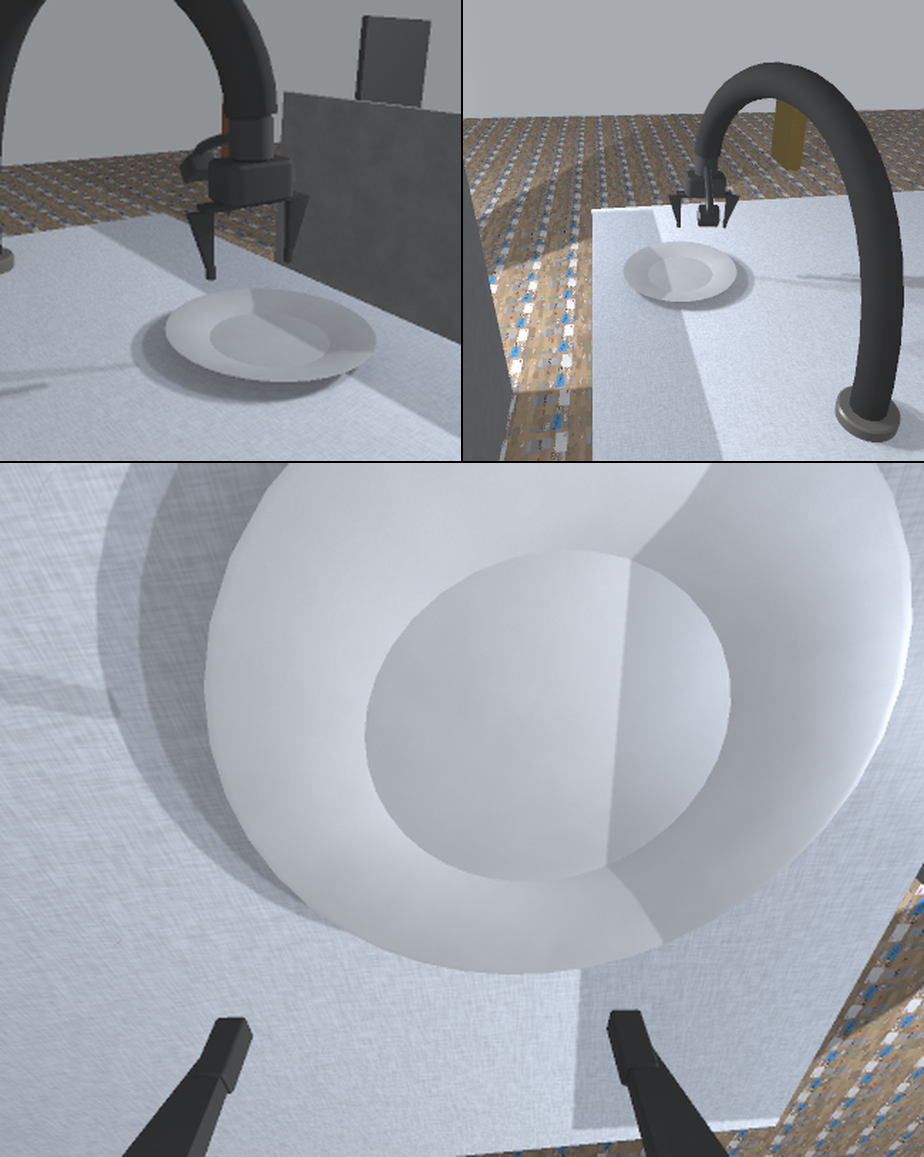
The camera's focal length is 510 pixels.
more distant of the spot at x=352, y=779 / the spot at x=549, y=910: the spot at x=549, y=910
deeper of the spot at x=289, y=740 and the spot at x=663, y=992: the spot at x=663, y=992
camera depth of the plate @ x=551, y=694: 0.191 metres
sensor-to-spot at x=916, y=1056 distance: 1.737 metres
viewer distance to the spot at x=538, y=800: 0.219 metres
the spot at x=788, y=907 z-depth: 0.271 metres
